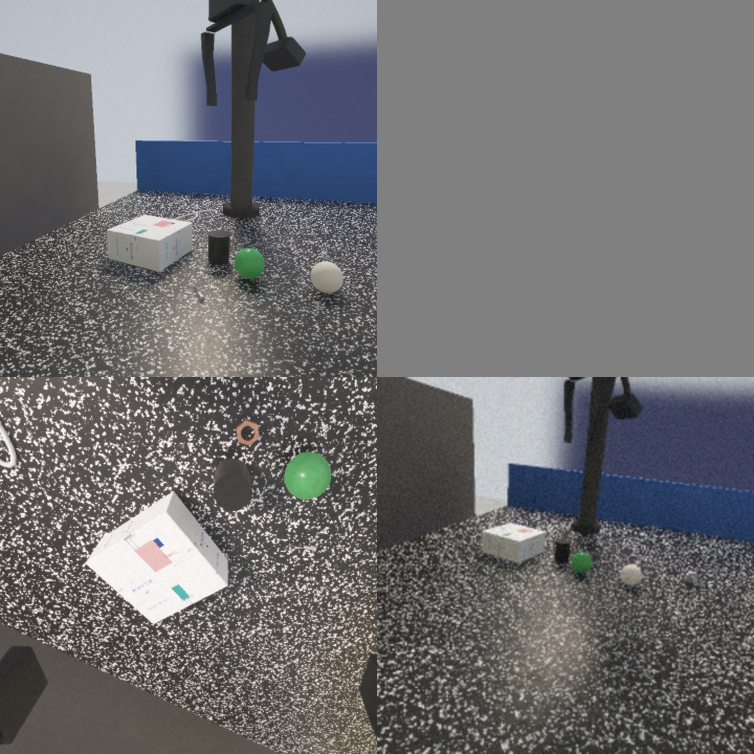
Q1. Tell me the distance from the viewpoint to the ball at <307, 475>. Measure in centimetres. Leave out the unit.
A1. 26.3

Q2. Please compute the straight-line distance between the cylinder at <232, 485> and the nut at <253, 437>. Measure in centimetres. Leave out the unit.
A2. 5.3

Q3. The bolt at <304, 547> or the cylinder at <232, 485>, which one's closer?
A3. cylinder

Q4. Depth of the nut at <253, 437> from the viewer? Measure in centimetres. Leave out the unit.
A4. 28.4

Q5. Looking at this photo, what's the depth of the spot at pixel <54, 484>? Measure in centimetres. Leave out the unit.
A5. 34.2

